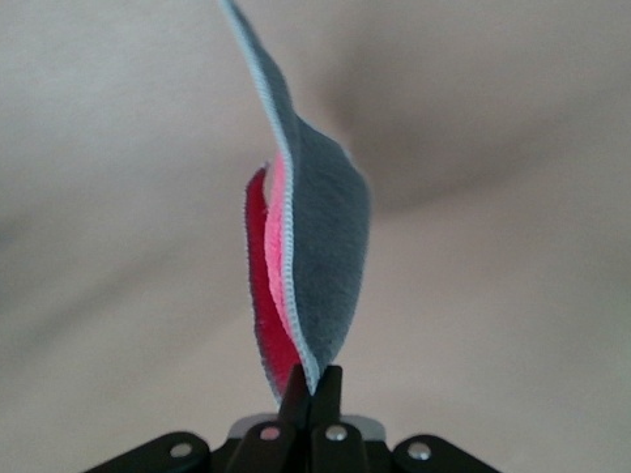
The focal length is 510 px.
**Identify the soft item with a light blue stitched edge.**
A piece of fabric, like a cloth.

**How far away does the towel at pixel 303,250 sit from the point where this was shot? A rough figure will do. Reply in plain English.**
179 mm, roughly.

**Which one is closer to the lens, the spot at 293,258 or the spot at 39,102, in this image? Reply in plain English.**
The spot at 293,258 is nearer.

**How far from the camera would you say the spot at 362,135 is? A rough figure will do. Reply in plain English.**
It's roughly 457 mm from the lens.

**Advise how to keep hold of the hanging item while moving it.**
Keep the fingers firmly closed on its pinched lower end and move slowly so it doesn't slip out.

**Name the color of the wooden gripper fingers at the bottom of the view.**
Black, and they don't look wooden.

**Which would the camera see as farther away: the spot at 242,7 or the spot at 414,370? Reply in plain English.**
The spot at 414,370 is farther.

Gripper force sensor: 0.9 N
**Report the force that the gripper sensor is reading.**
The gripper force sensor reads 0.9 N.

